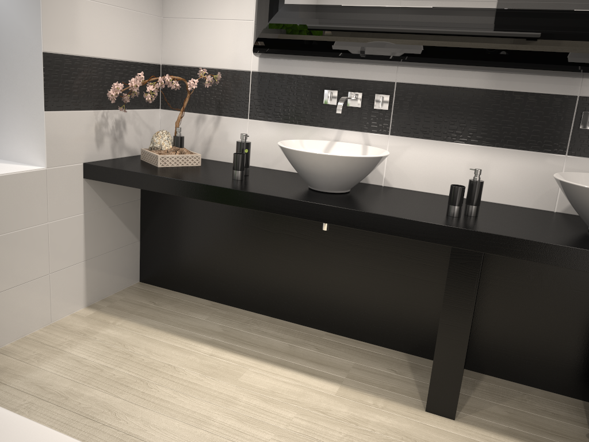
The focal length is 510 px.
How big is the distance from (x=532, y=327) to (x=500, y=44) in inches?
52.6

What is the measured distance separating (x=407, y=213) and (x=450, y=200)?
20 cm

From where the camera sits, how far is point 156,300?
313cm

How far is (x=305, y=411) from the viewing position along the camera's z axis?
7.13ft

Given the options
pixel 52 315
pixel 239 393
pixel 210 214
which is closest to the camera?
pixel 239 393

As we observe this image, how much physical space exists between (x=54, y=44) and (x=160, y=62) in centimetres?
82

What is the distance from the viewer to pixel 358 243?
8.94ft

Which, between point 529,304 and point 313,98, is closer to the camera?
point 529,304

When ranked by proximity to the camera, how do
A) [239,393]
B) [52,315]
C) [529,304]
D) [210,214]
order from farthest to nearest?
[210,214], [52,315], [529,304], [239,393]

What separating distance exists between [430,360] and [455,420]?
0.50 m

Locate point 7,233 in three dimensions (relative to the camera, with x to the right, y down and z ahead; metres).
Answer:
(-1.35, 0.14, 2.40)

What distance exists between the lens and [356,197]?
246 cm

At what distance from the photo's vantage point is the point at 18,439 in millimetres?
939

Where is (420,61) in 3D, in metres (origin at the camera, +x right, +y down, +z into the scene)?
(0.61, -0.70, 2.48)

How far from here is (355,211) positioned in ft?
7.22

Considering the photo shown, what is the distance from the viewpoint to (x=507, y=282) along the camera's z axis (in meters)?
2.46

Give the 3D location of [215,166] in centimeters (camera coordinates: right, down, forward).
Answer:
(-46, -22, 300)

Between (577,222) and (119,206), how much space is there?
2.46 metres

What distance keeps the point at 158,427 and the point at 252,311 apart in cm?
113

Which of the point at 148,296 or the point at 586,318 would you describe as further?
the point at 148,296

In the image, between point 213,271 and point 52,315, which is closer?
point 52,315

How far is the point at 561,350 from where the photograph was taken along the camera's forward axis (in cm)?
242

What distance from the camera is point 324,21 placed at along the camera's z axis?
252 centimetres
